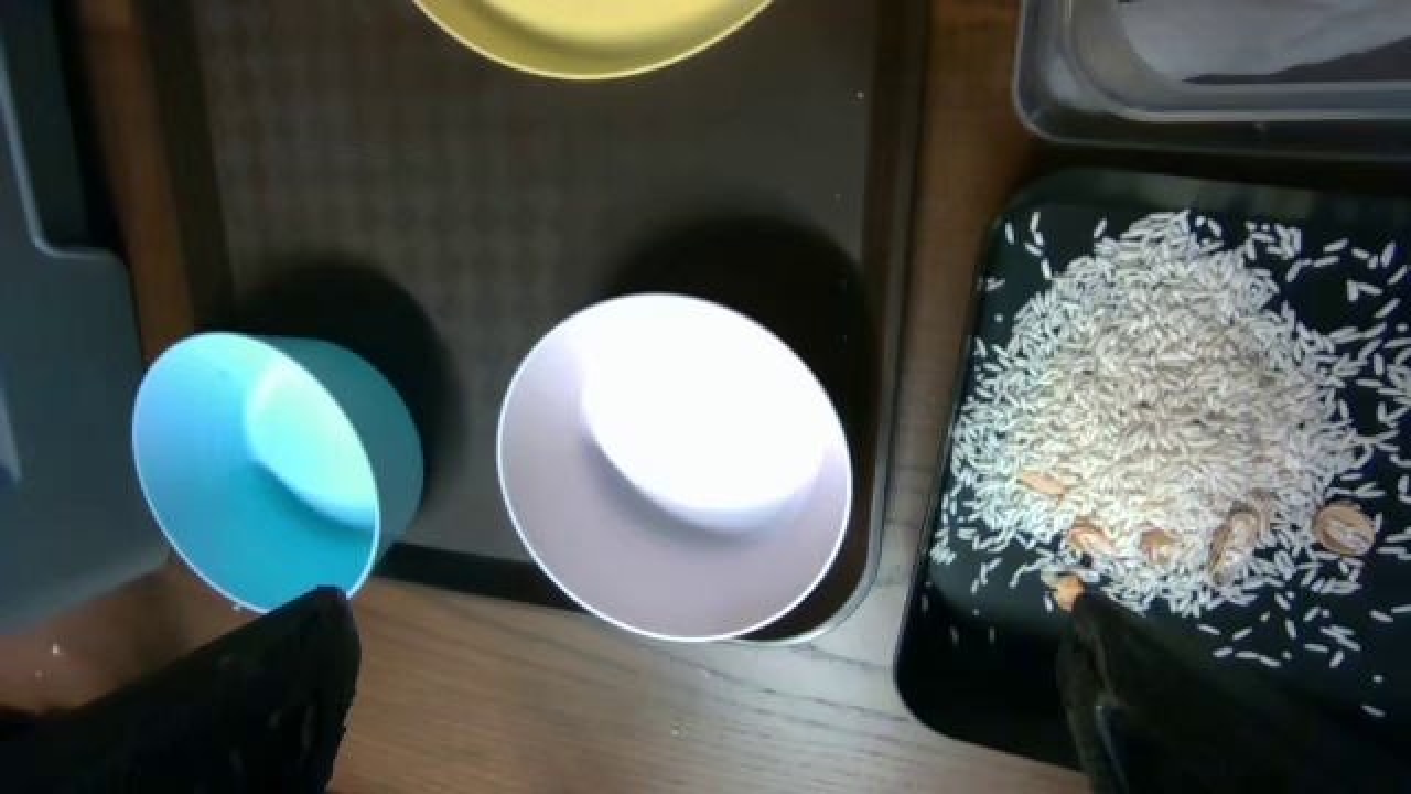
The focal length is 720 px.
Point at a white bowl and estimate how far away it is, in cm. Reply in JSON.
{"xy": [677, 466], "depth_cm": 27.7}
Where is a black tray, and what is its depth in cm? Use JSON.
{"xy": [977, 684], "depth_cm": 26.4}
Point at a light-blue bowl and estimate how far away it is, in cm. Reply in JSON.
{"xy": [276, 444], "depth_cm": 33.1}
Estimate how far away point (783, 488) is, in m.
0.263
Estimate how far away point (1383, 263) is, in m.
0.208
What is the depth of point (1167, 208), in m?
0.219
